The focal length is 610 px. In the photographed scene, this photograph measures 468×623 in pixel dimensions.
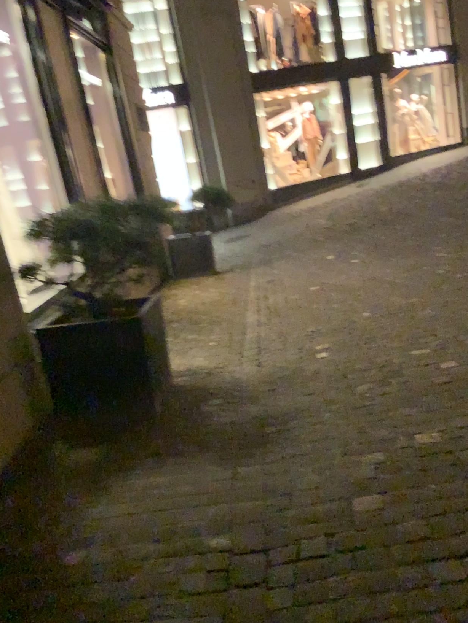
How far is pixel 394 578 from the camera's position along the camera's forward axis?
178 centimetres

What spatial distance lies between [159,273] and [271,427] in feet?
3.54

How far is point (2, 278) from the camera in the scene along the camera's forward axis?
10.8 ft

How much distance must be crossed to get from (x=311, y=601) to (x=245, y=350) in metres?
2.78

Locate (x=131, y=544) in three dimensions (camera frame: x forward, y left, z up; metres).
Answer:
(2.25, 0.38, -0.86)

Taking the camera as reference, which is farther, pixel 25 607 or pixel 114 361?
pixel 114 361

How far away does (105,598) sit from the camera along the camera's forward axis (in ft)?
6.42

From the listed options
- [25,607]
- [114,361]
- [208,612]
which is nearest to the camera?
[208,612]

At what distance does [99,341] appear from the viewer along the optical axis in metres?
3.39

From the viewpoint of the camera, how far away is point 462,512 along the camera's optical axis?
2.00 metres

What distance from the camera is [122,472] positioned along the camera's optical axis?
9.30 feet

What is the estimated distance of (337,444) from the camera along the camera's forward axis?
2.71 m

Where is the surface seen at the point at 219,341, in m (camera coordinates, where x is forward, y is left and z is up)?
(4.83, 0.11, -0.24)

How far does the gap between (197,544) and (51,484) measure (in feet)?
3.15

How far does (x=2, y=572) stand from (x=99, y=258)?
169cm

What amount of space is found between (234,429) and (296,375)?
2.46 ft

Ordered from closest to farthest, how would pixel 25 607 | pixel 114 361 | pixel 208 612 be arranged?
pixel 208 612, pixel 25 607, pixel 114 361

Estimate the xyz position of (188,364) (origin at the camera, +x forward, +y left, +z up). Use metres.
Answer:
(4.38, 0.33, -0.38)

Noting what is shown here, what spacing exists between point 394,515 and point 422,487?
19 centimetres

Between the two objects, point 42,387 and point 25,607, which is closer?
point 25,607

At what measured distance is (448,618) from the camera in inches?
62.7

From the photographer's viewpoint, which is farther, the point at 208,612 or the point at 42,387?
the point at 42,387

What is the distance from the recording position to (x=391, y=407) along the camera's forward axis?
116 inches
